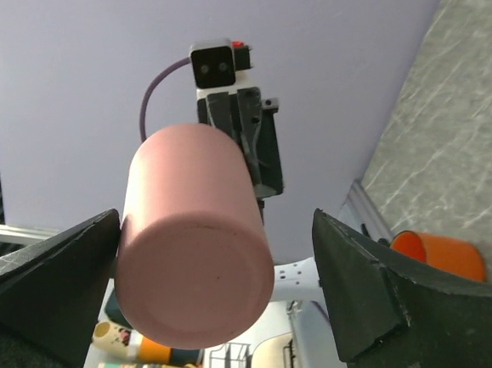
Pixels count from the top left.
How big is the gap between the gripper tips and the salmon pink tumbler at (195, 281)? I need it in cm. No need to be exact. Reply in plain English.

I'd put it at 3 cm.

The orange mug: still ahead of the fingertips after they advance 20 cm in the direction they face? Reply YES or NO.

NO.

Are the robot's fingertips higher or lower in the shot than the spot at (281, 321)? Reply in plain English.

In the shot, the robot's fingertips appear higher than the spot at (281, 321).

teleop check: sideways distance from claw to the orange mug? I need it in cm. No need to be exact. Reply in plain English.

30 cm right, approximately.

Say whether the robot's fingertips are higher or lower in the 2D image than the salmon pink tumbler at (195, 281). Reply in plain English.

The robot's fingertips are higher in the 2D image.

